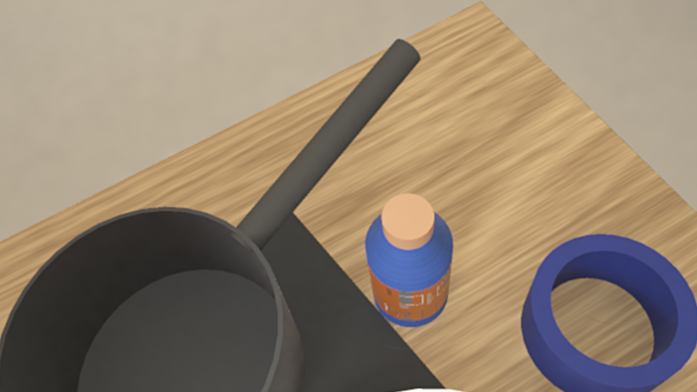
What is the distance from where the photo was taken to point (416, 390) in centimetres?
41.1

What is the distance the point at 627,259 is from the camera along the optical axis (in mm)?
419

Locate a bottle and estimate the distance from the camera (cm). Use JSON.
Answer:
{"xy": [409, 261], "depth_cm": 37.3}

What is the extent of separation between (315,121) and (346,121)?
0.147 meters

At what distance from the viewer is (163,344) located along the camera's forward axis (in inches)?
18.11

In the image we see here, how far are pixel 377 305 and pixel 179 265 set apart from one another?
152 mm

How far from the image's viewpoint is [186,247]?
454mm

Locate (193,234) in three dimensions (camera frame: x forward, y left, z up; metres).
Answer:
(0.435, 0.106, -0.026)

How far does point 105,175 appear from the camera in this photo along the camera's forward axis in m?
1.311

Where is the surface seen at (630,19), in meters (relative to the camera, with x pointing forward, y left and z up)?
(1.382, -0.621, 0.389)

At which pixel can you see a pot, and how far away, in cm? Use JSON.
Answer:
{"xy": [174, 308], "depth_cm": 47.3}

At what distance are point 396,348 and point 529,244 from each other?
0.419ft

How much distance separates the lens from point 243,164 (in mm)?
537

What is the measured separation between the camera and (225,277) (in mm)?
482

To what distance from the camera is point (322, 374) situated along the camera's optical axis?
0.443 m
